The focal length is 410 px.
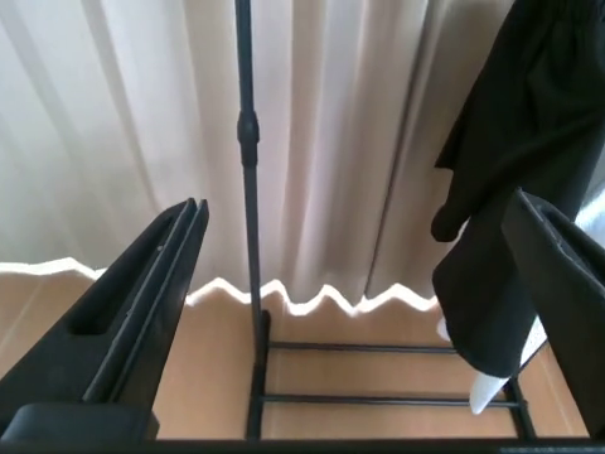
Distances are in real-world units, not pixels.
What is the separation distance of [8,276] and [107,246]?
47.6 centimetres

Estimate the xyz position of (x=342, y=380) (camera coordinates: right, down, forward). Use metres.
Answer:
(0.122, 0.465, 1.230)

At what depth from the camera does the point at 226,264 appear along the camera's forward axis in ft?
4.295

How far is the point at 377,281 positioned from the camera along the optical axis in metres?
1.278

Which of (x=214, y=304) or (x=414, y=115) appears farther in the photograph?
(x=214, y=304)

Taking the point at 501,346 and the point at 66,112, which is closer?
the point at 501,346

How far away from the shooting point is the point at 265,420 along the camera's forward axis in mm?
1144

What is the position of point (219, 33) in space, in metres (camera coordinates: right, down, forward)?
(-0.162, -0.383, 0.814)

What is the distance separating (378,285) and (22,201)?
108.2 cm

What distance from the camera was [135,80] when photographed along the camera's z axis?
2.986 ft

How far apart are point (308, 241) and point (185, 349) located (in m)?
0.527

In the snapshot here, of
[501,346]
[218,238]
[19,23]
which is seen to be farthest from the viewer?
[218,238]

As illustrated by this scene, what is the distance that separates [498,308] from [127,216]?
1021 millimetres

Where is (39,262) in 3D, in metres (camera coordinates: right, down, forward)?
(-0.878, 0.120, 1.405)

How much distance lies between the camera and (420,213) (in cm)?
106.4

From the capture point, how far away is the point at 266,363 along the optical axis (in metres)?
1.264

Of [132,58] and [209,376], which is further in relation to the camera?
[209,376]

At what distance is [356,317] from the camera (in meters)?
1.383

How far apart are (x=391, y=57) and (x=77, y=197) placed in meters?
0.925

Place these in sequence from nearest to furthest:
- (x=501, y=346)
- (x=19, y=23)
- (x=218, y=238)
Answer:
(x=501, y=346) < (x=19, y=23) < (x=218, y=238)

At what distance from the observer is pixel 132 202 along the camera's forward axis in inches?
45.99

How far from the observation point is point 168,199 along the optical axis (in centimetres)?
114.8

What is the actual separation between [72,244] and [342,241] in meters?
0.851
